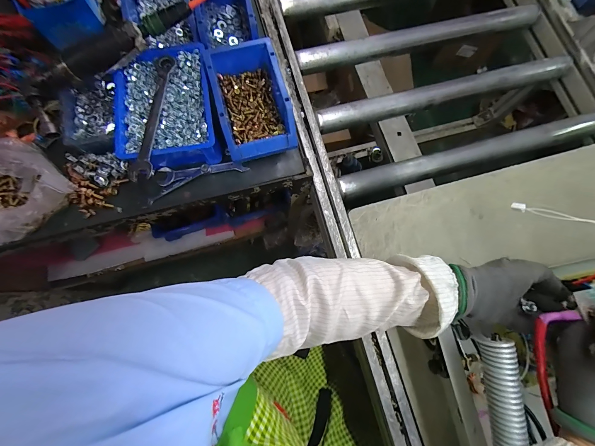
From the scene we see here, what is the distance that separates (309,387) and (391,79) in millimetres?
1037

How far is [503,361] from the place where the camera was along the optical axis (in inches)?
11.10

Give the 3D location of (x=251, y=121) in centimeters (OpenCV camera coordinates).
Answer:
(-8.2, -17.9, 47.4)

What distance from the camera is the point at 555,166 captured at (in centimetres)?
49.9

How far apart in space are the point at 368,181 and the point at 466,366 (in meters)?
0.317

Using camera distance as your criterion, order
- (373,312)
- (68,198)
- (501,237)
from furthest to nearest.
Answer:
1. (501,237)
2. (68,198)
3. (373,312)

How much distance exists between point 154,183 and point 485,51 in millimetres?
1671

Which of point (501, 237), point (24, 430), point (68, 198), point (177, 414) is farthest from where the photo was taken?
point (501, 237)

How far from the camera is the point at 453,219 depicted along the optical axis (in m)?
0.470

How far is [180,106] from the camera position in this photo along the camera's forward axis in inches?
17.41

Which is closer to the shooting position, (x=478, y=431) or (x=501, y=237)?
(x=478, y=431)

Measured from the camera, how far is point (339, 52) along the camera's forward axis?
56.3 cm

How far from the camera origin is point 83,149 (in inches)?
16.58

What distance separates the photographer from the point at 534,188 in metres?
0.486

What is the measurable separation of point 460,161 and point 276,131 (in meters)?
0.358

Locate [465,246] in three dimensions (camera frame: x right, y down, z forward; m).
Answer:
(0.295, 0.042, 0.469)

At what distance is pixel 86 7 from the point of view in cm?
43.7

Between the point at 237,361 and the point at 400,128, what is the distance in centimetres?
73.4

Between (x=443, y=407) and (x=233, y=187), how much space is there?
474 millimetres

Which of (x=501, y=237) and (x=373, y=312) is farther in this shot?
(x=501, y=237)

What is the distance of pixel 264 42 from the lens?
43.6cm

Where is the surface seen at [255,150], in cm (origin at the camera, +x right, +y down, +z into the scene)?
(-6.8, -11.8, 43.6)

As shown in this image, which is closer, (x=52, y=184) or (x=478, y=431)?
(x=478, y=431)
